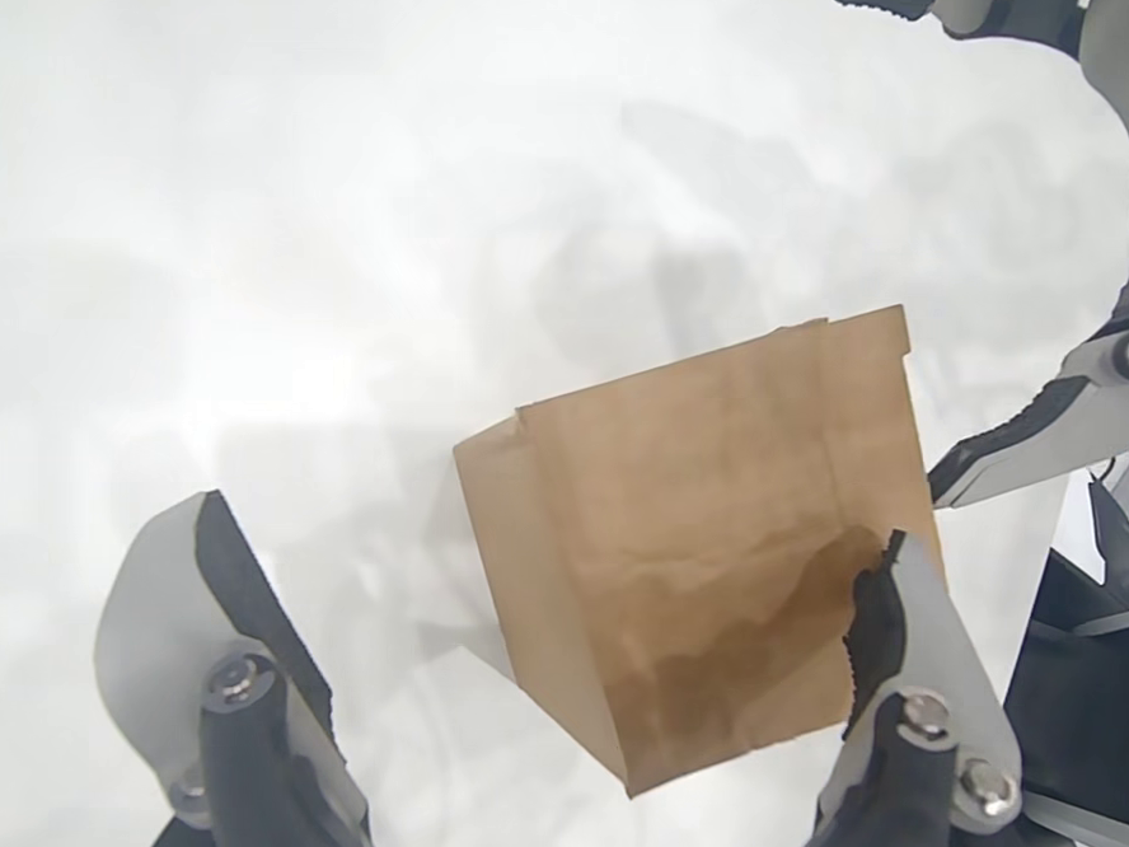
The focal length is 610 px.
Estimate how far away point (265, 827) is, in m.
0.07
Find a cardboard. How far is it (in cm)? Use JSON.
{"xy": [677, 532], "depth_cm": 12.4}
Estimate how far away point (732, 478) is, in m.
0.13
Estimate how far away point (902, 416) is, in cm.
13.2
